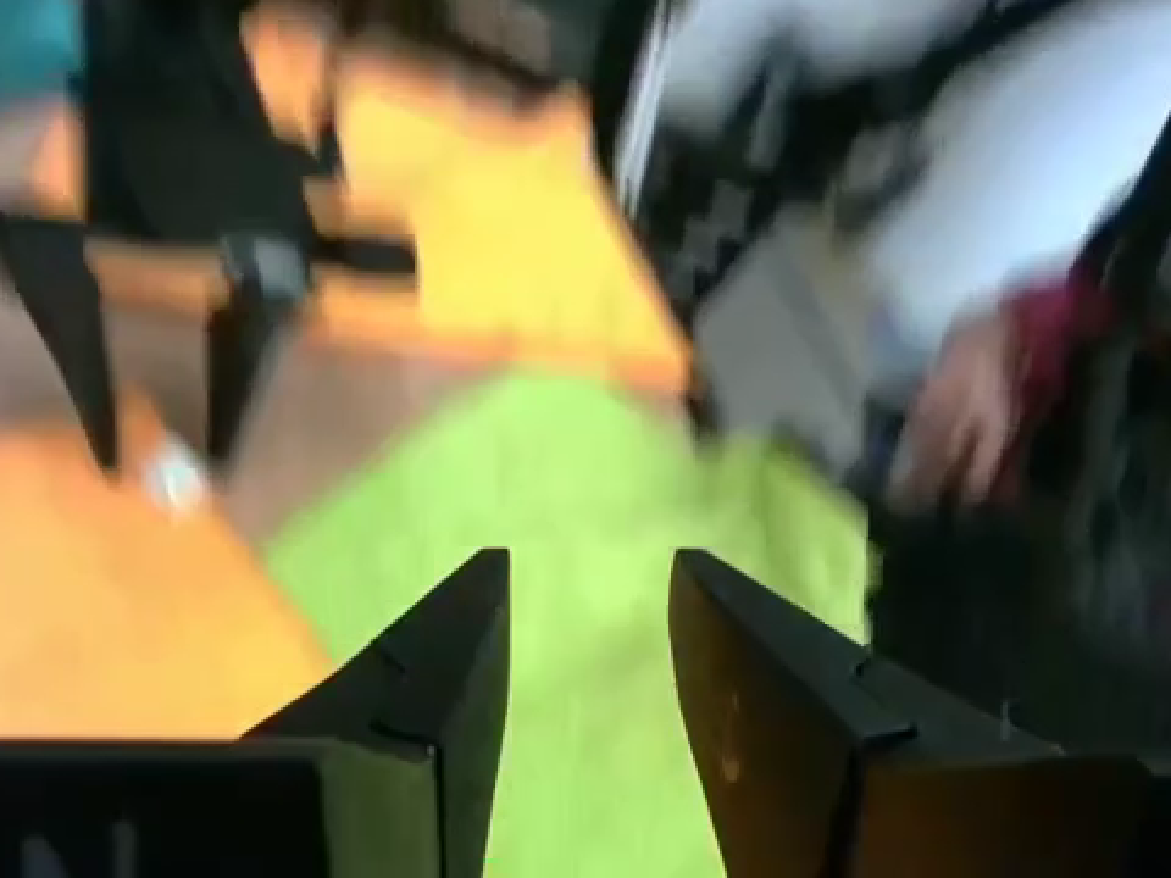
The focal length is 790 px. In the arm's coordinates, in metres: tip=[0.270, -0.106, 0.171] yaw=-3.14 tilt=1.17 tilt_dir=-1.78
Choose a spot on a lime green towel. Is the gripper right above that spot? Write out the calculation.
Lime green towel: pixel (547, 471)
Spot straight below the gripper: below the image
Error right in the image ~ 0.095 m
Error up in the image ~ 0.210 m
Image right, in the arm's axes = (cos(yaw), sin(yaw)) = (cos(-3.14), sin(-3.14)) = (-1.000, -0.002)
Image up, in the arm's axes = (-sin(yaw), cos(yaw)) = (0.002, -1.000)
Move = error right * image right + error up * image up = 0.095 * (-1.000, -0.002) + 0.210 * (0.002, -1.000) = (-0.095, -0.210) m
Target = tip + move = (0.270, -0.106) + (-0.095, -0.210) = (0.175, -0.316) m
Length of the move = sqrt((-0.095)**2 + (-0.210)**2) = 0.230 m
Lined up (within 0.02 m)? 0.230 >= 0.02, so no
